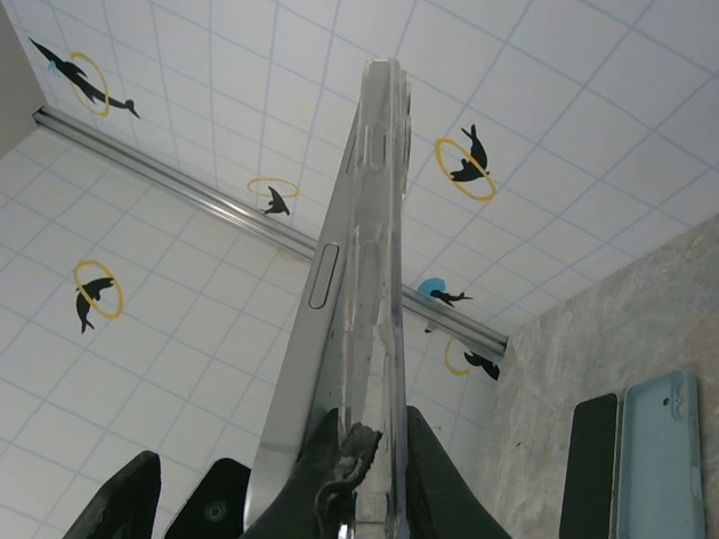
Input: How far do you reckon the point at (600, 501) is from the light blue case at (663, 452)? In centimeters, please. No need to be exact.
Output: 8
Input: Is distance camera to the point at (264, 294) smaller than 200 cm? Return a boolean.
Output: true
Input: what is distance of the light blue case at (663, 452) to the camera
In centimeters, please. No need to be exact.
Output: 37
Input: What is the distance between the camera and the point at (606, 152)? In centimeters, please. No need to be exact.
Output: 46
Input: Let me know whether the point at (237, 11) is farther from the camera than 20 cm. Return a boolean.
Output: true
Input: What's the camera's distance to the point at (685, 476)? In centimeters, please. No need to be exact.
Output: 34
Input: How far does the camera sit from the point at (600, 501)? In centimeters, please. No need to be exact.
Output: 40
